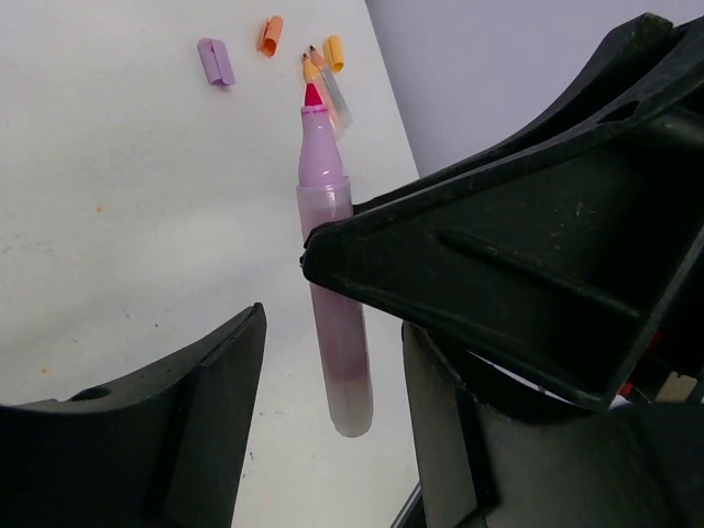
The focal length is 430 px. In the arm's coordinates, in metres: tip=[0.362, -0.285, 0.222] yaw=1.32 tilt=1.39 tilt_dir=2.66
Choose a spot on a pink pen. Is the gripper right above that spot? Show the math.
Pink pen: pixel (323, 184)
Spot straight below the gripper: (333, 317)
Error right in the picture ≈ -0.040 m
Error up in the picture ≈ 0.021 m
Picture right, in the arm's axes = (cos(yaw), sin(yaw)) = (cos(1.32), sin(1.32)) = (0.248, 0.969)
Picture up, in the arm's axes = (-sin(yaw), cos(yaw)) = (-0.969, 0.248)
Move = error right · picture right + error up · picture up = -0.040 · (0.248, 0.969) + 0.021 · (-0.969, 0.248) = (-0.030, -0.034) m
New position = tip + move = (0.362, -0.285) + (-0.030, -0.034) = (0.332, -0.319) m
Distance to move = √((-0.030)² + (-0.034)²) = 0.045 m
Lined up (within 0.02 m)? 0.045 ≥ 0.02, so no
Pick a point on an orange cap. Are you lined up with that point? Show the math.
Orange cap: pixel (270, 37)
Spot straight below the gripper: (333, 317)
Error right in the picture ≈ 0.081 m (measured parallel to the ground, though from here the point appears left of the landing spot)
Error up in the picture ≈ 0.346 m
Picture right, in the arm's axes = (cos(yaw), sin(yaw)) = (cos(1.32), sin(1.32)) = (0.248, 0.969)
Picture up, in the arm's axes = (-sin(yaw), cos(yaw)) = (-0.969, 0.248)
Move = error right · picture right + error up · picture up = 0.081 · (0.248, 0.969) + 0.346 · (-0.969, 0.248) = (-0.315, 0.164) m
New position = tip + move = (0.362, -0.285) + (-0.315, 0.164) = (0.047, -0.121) m
Distance to move = √((-0.315)² + 0.164²) = 0.355 m
Lined up (within 0.02 m)? 0.355 ≥ 0.02, so no
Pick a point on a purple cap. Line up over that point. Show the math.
Purple cap: pixel (211, 48)
Spot straight below the gripper: (333, 317)
Error right in the picture ≈ 0.026 m (measured parallel to the ground, though from here the point appears left of the landing spot)
Error up in the picture ≈ 0.283 m
Picture right, in the arm's axes = (cos(yaw), sin(yaw)) = (cos(1.32), sin(1.32)) = (0.248, 0.969)
Picture up, in the arm's axes = (-sin(yaw), cos(yaw)) = (-0.969, 0.248)
Move = error right · picture right + error up · picture up = 0.026 · (0.248, 0.969) + 0.283 · (-0.969, 0.248) = (-0.268, 0.095) m
New position = tip + move = (0.362, -0.285) + (-0.268, 0.095) = (0.094, -0.190) m
Distance to move = √((-0.268)² + 0.095²) = 0.284 m
Lined up before moving (within 0.02 m)? 0.284 ≥ 0.02, so no
